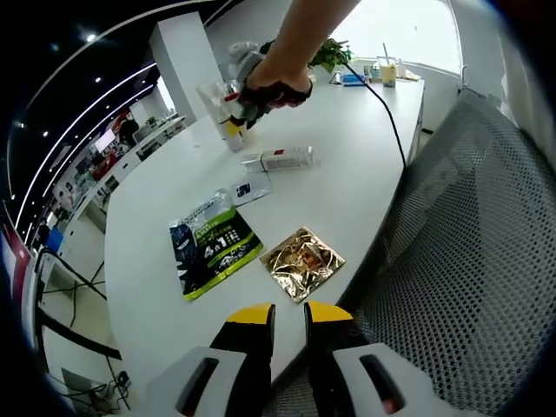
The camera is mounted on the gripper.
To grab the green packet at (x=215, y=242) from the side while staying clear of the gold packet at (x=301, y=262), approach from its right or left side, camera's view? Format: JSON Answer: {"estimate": "left"}
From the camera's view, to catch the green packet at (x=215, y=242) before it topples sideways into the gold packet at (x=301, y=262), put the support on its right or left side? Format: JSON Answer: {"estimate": "right"}
